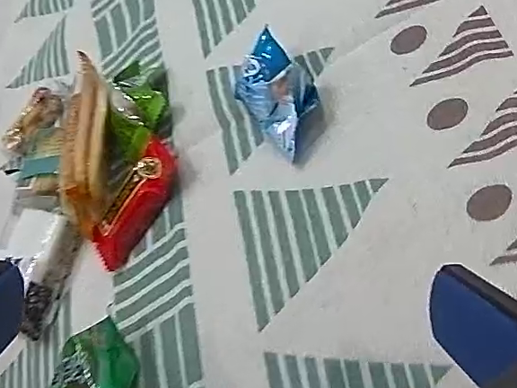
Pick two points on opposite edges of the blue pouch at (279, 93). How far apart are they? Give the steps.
Real size ≈ 3.5 cm
Edges: (253, 119), (306, 67)
Size in the image = √((306 - 253)² + (119 - 67)²) = 74 px
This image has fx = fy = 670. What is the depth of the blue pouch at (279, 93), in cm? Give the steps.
Depth = focal length × real size / size in the image = 670 × 3.5 / 74 = 31.7 cm
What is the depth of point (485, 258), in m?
0.226
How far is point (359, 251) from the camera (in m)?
0.261
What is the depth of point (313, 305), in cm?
26.0
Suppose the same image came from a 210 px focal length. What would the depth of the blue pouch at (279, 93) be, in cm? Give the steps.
Depth = focal length × real size / size in the image = 210 × 3.5 / 74 = 9.9 cm
